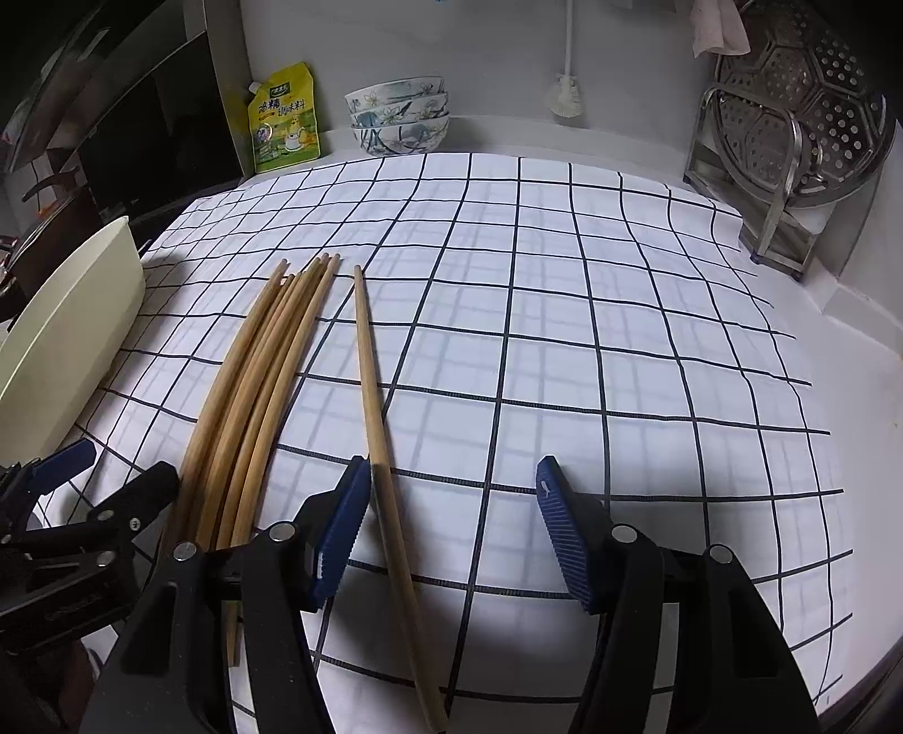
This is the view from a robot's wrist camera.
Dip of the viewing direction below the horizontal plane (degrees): 51
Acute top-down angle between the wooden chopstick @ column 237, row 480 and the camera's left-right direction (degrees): 67
